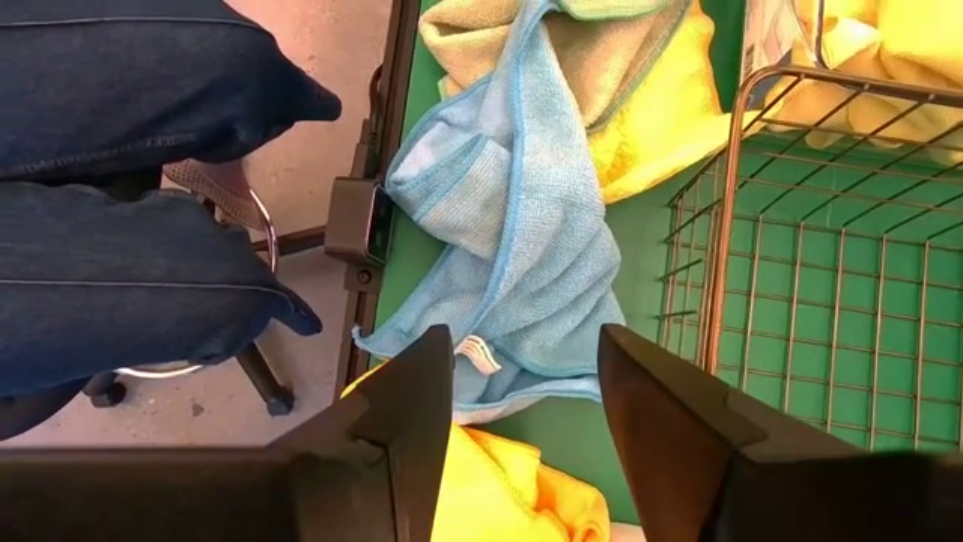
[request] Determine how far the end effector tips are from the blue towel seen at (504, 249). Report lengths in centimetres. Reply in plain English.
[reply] The straight-line distance between the gripper tips and the blue towel seen at (504, 249) is 13.7 centimetres.
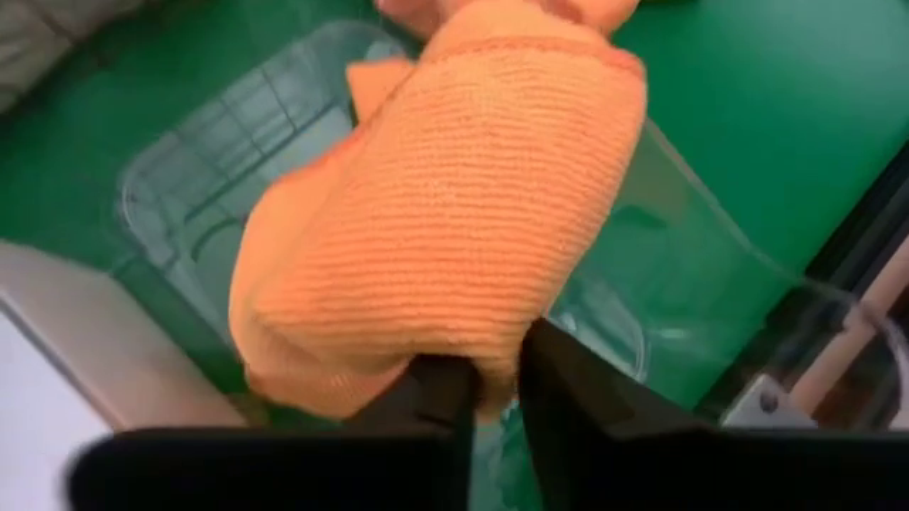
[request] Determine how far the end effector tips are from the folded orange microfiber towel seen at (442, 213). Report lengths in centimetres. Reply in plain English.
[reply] The straight-line distance between the gripper tips and the folded orange microfiber towel seen at (442, 213) is 3.5 centimetres.
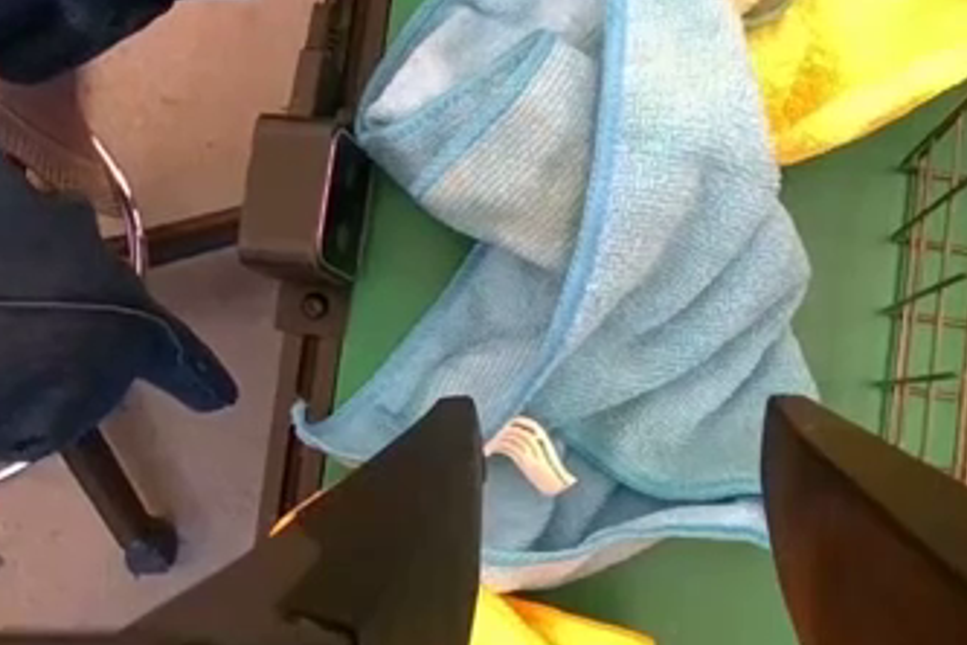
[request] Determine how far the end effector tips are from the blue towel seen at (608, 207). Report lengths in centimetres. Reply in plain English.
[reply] The straight-line distance between the gripper tips and the blue towel seen at (608, 207) is 13.8 centimetres.
